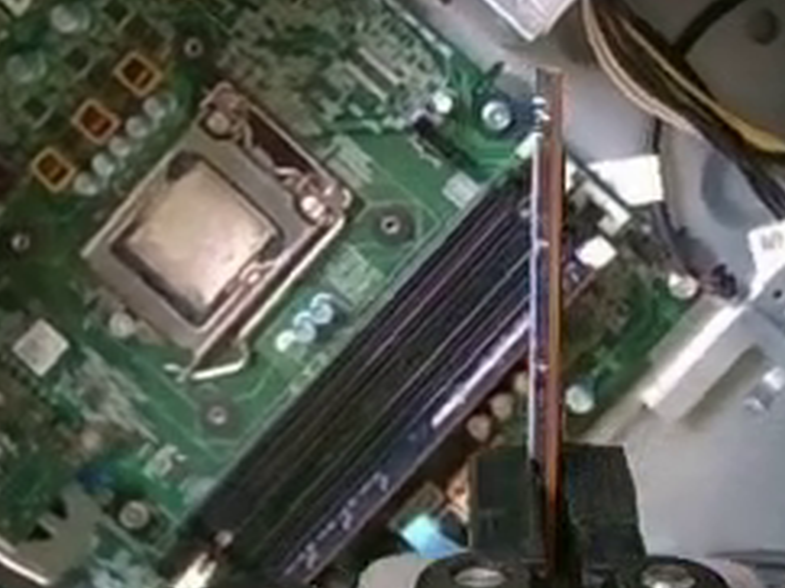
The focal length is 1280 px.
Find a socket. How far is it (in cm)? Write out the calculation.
Location: (366, 389)
Edges: (346, 349), (444, 438)
Span in pixels = √((444 − 346)² + (438 − 349)²) = 132 px
True span ≈ 3.9 cm
Depth = focal length × true span / span in pixels = 1280 × 3.9 / 132 = 37.8 cm
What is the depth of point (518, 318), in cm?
35.6
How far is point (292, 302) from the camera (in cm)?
36.8
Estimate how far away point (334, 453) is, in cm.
36.6
